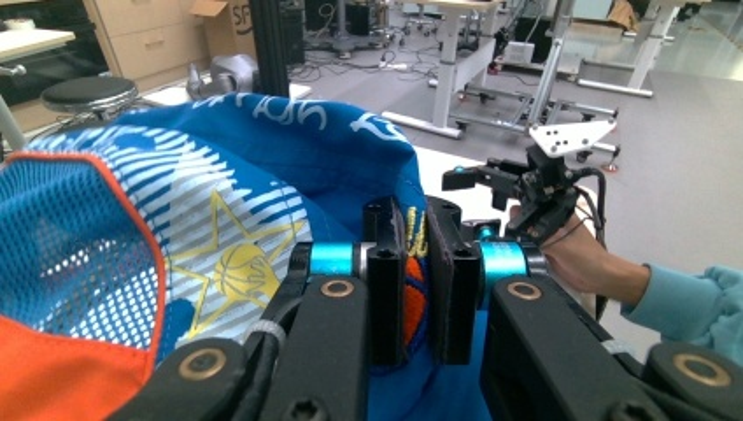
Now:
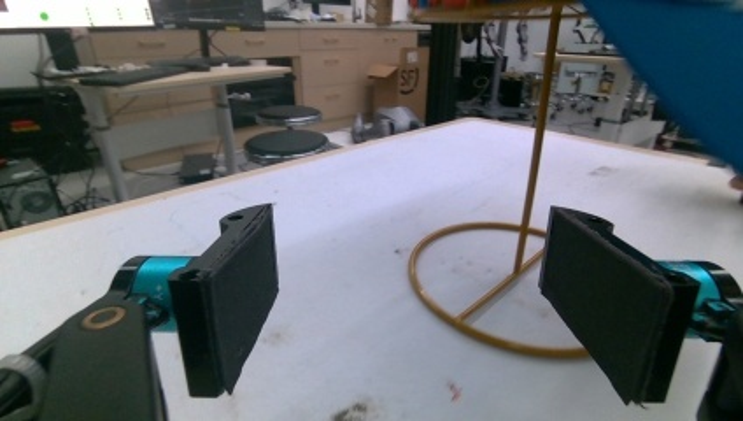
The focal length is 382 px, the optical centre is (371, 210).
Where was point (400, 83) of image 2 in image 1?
[234, 21]
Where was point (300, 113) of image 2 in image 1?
[107, 90]
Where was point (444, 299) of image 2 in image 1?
out of view
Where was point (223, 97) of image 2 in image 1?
out of view
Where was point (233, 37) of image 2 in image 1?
out of view
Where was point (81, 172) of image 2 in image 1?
out of view
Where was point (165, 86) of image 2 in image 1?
out of view
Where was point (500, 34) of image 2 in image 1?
out of view
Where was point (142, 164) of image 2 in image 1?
out of view
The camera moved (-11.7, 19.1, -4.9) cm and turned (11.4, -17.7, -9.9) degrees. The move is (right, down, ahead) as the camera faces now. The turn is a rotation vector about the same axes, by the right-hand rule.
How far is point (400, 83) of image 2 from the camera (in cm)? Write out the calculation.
Same point in image 1: (234, 21)
Lens distortion: small
Without the rotation = (234, 21) rotated by (-11.4, 17.7, 9.9) degrees = (386, 106)
Shift in y = 106 - 83 = 23 px
Pixels from centre = 106 - 210 = -104 px
Depth = (focal length * move down - pixels from centre * move ahead) / shift = (382 * 19.1 - (-104) * (-4.9)) / 23 = (7296.2 - 509.6) / 23 = 6786.6 / 23 = 295.1 cm
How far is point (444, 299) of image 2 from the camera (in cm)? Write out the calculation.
Same point in image 1: out of view, so can't triangulate
Depth by eye: about 26.3 cm
